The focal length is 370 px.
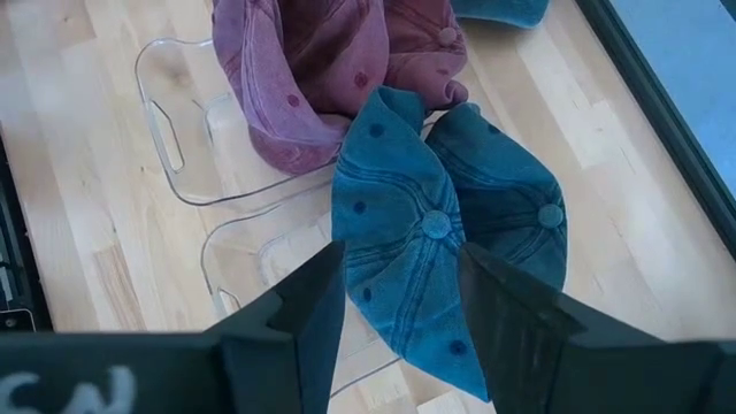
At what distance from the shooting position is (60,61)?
1.530 feet

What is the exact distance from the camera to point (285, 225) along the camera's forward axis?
16.79 inches

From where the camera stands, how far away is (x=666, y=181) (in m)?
0.429

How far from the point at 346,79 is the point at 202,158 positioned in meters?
0.248

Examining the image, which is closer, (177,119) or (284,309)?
(284,309)

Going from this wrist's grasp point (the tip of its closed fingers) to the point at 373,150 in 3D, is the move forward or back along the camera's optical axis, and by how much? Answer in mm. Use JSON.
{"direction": "forward", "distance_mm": 138}

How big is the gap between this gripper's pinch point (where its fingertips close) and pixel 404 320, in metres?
0.136

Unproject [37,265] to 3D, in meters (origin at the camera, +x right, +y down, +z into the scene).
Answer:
(-0.375, 0.066, 0.424)

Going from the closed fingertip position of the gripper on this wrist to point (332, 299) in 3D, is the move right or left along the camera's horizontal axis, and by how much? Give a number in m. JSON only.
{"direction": "left", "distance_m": 0.018}

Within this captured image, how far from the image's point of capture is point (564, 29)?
46.4 centimetres

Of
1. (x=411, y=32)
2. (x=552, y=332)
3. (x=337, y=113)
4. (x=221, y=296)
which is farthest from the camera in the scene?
(x=221, y=296)

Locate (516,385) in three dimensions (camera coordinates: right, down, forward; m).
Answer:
(0.030, 0.035, 0.073)

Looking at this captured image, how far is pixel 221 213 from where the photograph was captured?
43.0cm

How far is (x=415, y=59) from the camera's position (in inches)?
11.24

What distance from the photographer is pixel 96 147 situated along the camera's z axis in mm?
446

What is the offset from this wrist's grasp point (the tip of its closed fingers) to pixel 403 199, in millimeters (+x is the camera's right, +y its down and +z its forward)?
(13, -24, 137)

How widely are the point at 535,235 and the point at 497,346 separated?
200mm

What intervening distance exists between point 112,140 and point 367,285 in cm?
38.4

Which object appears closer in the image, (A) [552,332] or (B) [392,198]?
(A) [552,332]

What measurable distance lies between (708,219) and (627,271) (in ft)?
0.373

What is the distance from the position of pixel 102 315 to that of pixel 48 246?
105mm

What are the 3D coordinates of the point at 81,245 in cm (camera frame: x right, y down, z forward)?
(-32.7, 4.3, 42.5)

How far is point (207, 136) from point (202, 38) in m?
0.131

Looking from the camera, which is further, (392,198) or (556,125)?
(556,125)

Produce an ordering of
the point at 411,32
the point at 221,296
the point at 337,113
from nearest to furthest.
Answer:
the point at 337,113 → the point at 411,32 → the point at 221,296

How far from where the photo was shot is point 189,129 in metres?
0.448

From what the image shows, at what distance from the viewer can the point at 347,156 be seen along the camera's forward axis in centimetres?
26.2
